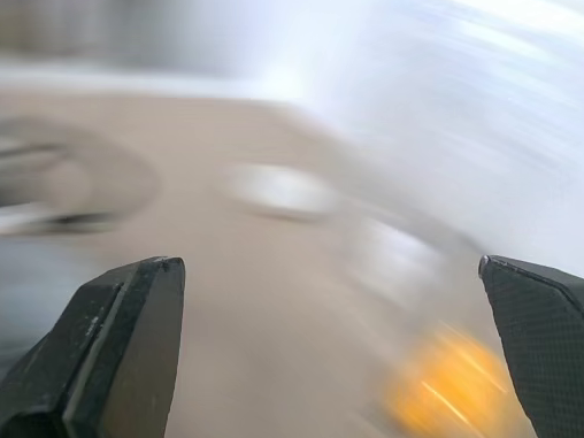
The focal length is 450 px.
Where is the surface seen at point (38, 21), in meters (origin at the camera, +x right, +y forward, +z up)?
(-0.503, 0.890, 0.392)

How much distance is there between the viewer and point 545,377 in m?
0.078

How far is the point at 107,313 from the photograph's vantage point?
0.222 feet

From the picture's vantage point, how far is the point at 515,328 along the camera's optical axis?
0.292ft

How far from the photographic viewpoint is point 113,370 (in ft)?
0.192

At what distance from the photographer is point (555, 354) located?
0.075 metres

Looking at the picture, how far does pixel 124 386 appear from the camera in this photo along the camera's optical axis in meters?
0.061

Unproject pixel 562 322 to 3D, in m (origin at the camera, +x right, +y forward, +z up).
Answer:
(0.045, 0.073, -0.017)

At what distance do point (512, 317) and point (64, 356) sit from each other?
0.081 meters

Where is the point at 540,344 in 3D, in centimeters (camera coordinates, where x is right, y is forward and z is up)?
(4.5, 8.0, -2.2)

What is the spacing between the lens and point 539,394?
0.263 feet

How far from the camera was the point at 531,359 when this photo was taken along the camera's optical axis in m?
0.083

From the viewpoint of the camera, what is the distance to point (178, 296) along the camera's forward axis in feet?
0.315
